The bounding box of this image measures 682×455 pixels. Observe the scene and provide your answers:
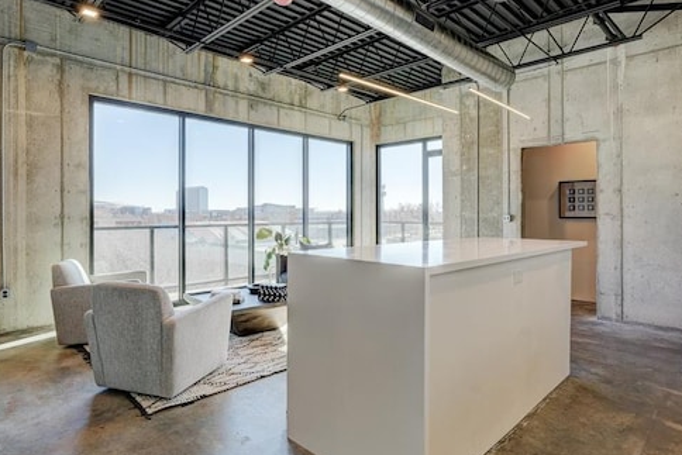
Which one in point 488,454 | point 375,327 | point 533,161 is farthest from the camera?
point 533,161

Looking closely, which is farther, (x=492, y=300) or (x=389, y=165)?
(x=389, y=165)

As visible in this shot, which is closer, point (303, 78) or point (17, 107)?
point (17, 107)

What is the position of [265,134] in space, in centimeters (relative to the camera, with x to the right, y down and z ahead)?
(-130, -159, 715)

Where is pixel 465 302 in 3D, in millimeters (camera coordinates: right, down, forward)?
(630, 379, 2189)

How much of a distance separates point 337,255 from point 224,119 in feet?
16.2

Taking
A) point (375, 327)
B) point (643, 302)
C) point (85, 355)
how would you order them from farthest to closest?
point (643, 302) → point (85, 355) → point (375, 327)

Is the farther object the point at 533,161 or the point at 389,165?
the point at 389,165

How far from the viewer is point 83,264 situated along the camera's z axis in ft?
16.5

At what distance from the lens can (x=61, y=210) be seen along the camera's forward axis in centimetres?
483

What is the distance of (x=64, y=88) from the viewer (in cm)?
480

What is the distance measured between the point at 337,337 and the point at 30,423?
2.11 m

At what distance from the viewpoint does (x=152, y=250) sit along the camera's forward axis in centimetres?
571

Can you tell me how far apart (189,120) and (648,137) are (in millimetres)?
5965

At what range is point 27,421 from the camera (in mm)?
2618

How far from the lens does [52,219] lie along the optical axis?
4.77 metres

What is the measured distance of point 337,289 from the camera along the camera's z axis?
2.18 meters

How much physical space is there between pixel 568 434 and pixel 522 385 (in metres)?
0.35

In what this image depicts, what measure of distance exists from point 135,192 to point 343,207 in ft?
13.8

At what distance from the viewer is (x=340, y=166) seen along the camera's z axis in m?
8.63

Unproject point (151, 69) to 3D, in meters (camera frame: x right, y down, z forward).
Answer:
(-2.56, -2.12, 5.53)

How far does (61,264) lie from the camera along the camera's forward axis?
407 centimetres

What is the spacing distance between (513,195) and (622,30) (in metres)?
2.38
